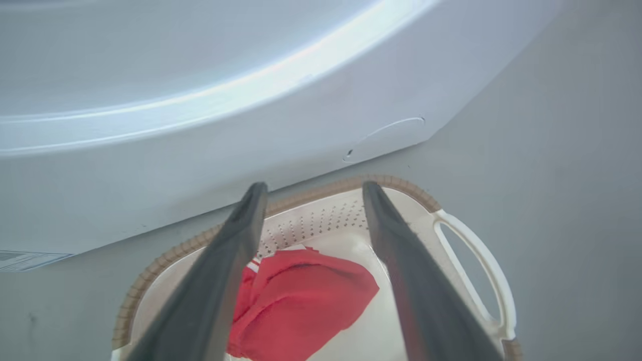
Query: The spot at pixel 522,222 and the spot at pixel 437,97: which of them is farther from the lens? Use a full sentence.
Result: Depth comparison of the spot at pixel 522,222 and the spot at pixel 437,97: the farther is the spot at pixel 522,222.
Query: Please determine whether the spot at pixel 324,237 is closer to the camera than the spot at pixel 527,170. (Y/N)
Result: Y.
Query: Is distance camera to the spot at pixel 496,325 smaller than 10 cm? (Y/N)
Result: N.
